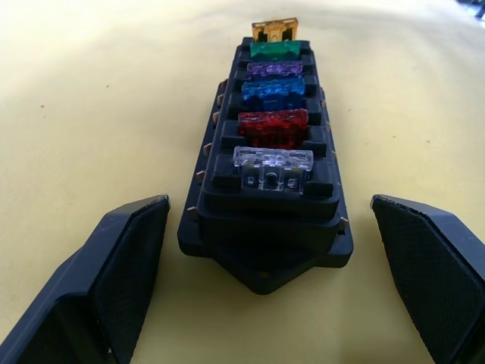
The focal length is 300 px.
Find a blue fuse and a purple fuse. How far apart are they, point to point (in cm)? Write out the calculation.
Blue fuse: pixel (273, 95), depth ≈ 10.6 cm
Purple fuse: pixel (285, 68), depth ≈ 12.0 cm
Offset across the image ≈ 1.6 cm
Depth offset = 12.0 − 10.6 = 1.4 cm
Total distance = √(offset across the image² + depth offset²) = √(1.6² + 1.4²) = 2.1 cm
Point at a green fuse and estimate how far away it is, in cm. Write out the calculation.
Location: (273, 51)
Edges: (250, 50), (299, 50)
Size in the image = 299 − 250 = 49 px
Physical size ≈ 2.2 cm
Depth = focal length × physical size / size in the image = 300 × 2.2 / 49 = 13.5 cm
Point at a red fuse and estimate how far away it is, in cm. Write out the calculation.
Location: (267, 129)
Edges: (238, 128), (306, 128)
Size in the image = 306 − 238 = 68 px
Physical size ≈ 2.2 cm
Depth = focal length × physical size / size in the image = 300 × 2.2 / 68 = 9.7 cm
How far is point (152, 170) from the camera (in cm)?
11.8
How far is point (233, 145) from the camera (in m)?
0.091
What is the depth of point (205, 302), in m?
0.086
